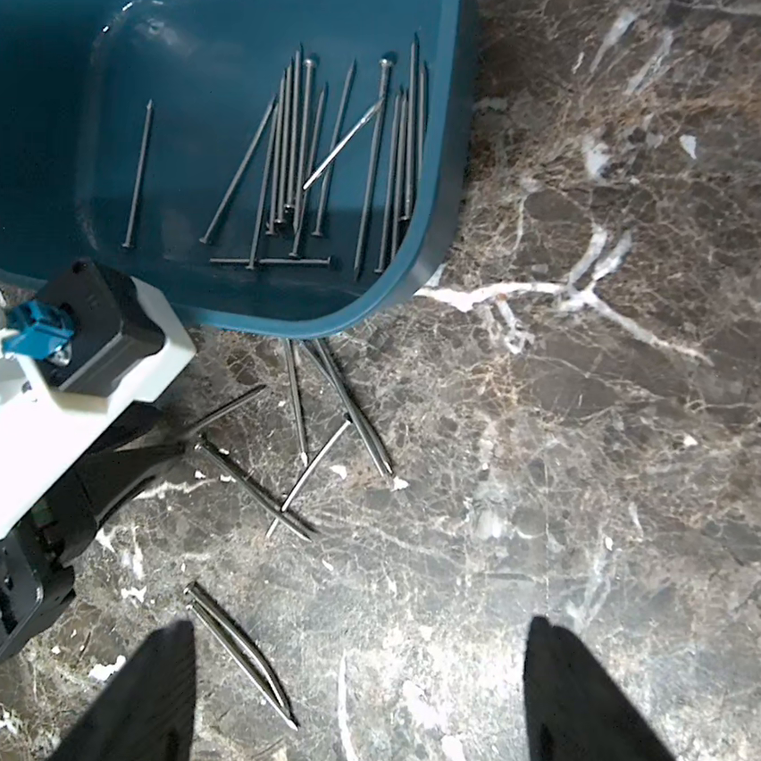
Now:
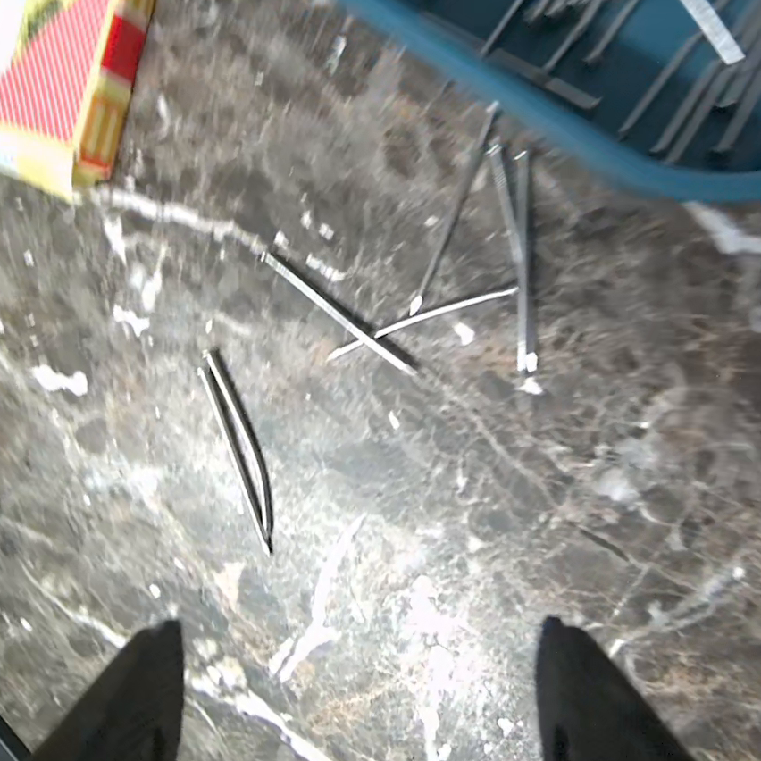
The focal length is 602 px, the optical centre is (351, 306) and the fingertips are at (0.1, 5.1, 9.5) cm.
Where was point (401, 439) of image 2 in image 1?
[339, 577]
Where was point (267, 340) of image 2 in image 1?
[223, 554]
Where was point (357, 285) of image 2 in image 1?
[259, 477]
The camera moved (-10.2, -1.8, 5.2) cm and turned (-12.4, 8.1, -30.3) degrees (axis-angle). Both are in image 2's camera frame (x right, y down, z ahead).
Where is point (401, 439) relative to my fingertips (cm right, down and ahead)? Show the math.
Same point in image 1: (339, 577)
Lens distortion: small
Without the rotation = (339, 577) rotated by (12.4, -8.1, 30.3) degrees = (162, 381)
Disparity in x = 162 - 401 = -239 px
Pixels from centre = 162 - 351 = -189 px
Depth = (focal length * move right - pixels from centre * move ahead) / disparity = (602 * (-10.2) - (-189) * 5.2) / (-239) = (-6140.4 - (-982.8)) / (-239) = -5157.6 / (-239) = 21.6 cm
Right of the camera ≈ 1.8 cm
Down from the camera ≈ 4.5 cm
Offset = (right, down, depth) - fingertips = (1.8, 4.5, 21.6) - (0.1, 5.1, 9.5) = (1.7, -0.6, 12.1) cm
Between the fingers? no
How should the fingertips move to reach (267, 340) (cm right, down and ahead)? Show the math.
Same point in image 1: (223, 554)
Lens distortion: small
Without the rotation = (223, 554) rotated by (12.4, -8.1, 30.3) degrees = (66, 308)
Disparity in x = 66 - 267 = -201 px
Pixels from centre = 66 - 351 = -285 px
Depth = (focal length * move right - pixels from centre * move ahead) / disparity = (602 * (-10.2) - (-285) * 5.2) / (-201) = (-6140.4 - (-1482)) / (-201) = -4658.4 / (-201) = 23.2 cm
Right of the camera = (x - centre x) * depth / focal length = (267 - 351) * 23.2 / 602 = -3.2 cm
Down from the camera = (y - centre y) * depth / focal length = (340 - 306) * 23.2 / 602 = 1.3 cm
Offset = (right, down, depth) - fingertips = (-3.2, 1.3, 23.2) - (0.1, 5.1, 9.5) = (-3.3, -3.8, 13.7) cm
Between the fingers? no
